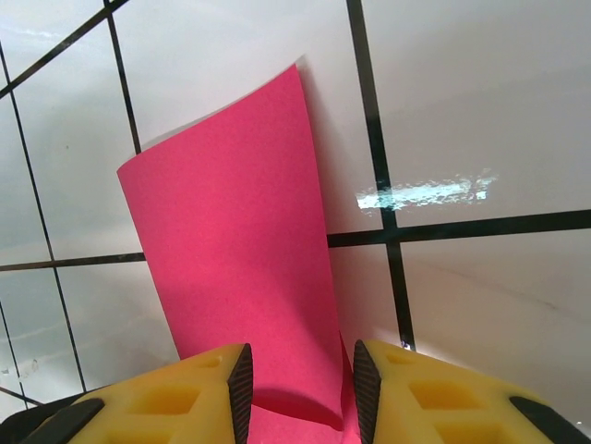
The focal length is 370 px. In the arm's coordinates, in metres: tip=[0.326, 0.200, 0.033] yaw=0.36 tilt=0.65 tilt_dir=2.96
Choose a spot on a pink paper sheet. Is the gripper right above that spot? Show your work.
Pink paper sheet: at (224, 203)
Going straight down, the gripper lands at: (339, 331)
Gap right in the picture ≈ -0.042 m
Gap up in the picture ≈ 0.038 m
Picture right, in the arm's axes = (cos(yaw), sin(yaw)) = (cos(0.36), sin(0.36)) = (0.936, 0.352)
Picture up, in the arm's axes = (-sin(yaw), cos(yaw)) = (-0.352, 0.936)
Move = gap right · picture right + gap up · picture up = -0.042 · (0.936, 0.352) + 0.038 · (-0.352, 0.936) = (-0.053, 0.021) m
New position = tip + move = (0.326, 0.200) + (-0.053, 0.021) = (0.273, 0.221) m
Distance to move = √((-0.053)² + 0.021²) = 0.057 m
Lined up (within 0.02 m)? 0.057 ≥ 0.02, so no
